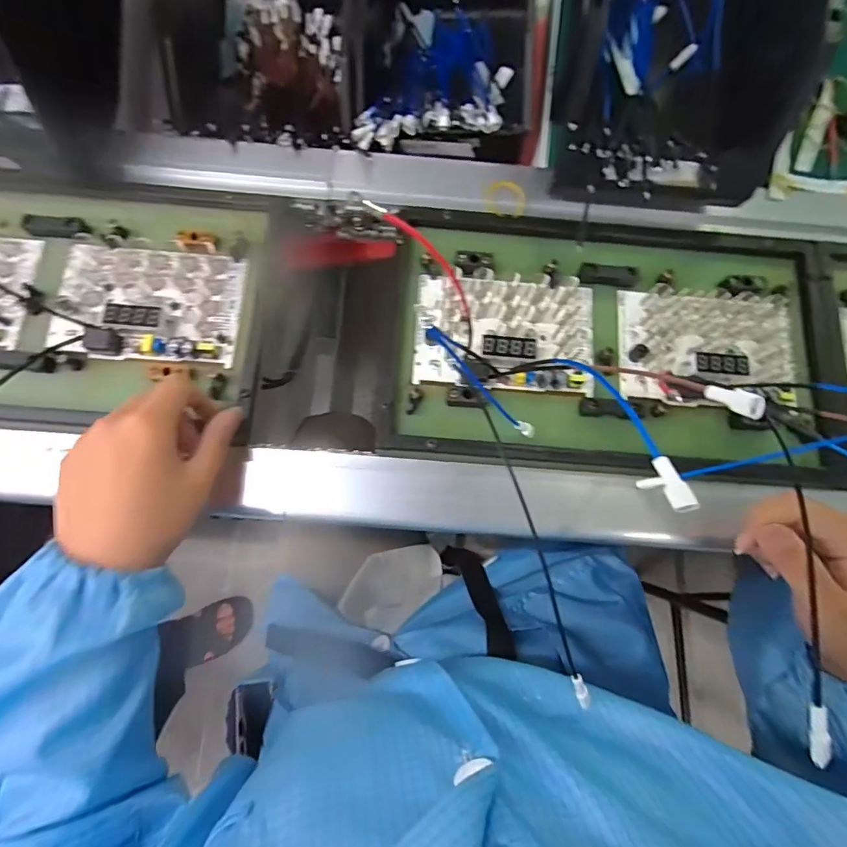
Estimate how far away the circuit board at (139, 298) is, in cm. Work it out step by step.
Endpoints: (56, 297), (241, 313)
True span ≈ 13.8 cm
Span in the image = √((241 − 56)² + (313 − 297)²) = 186 px
Focal length ≈ 470 px
Distance = focal length × true span / span in the image = 470 × 13.8 / 186 = 34.9 cm
